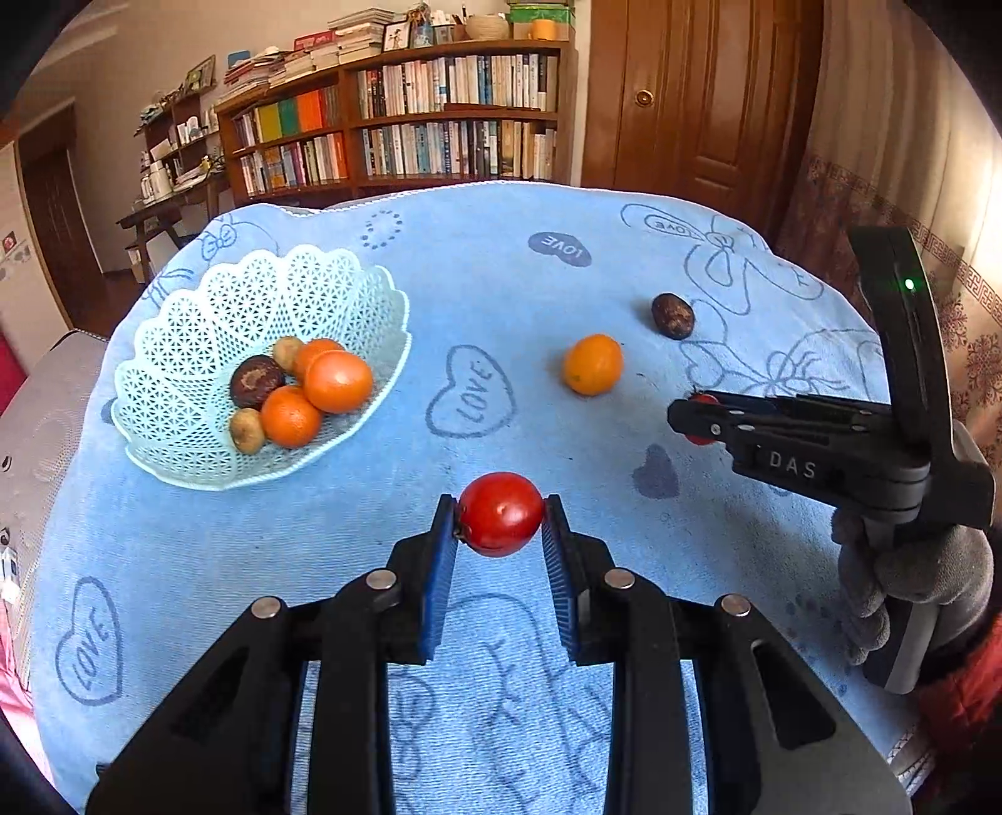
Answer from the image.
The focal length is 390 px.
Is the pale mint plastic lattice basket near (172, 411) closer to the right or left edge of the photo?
Left
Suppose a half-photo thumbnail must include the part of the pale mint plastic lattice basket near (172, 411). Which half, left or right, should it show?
Left
